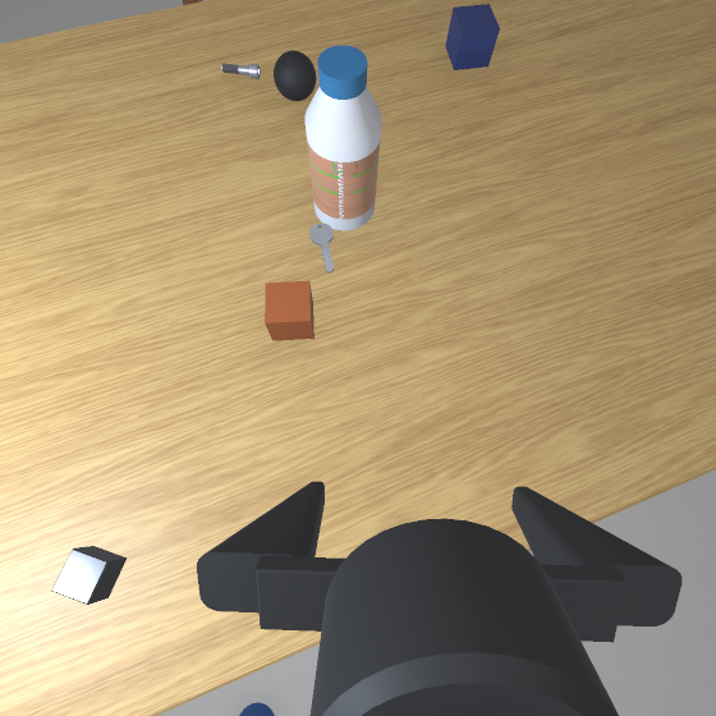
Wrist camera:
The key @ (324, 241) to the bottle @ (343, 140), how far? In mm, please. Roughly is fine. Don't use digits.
Ninety-two millimetres
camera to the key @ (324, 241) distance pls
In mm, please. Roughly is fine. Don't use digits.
Three hundred fifty-eight millimetres
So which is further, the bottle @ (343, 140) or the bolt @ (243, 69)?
The bolt
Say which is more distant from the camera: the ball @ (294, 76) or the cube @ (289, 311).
The ball
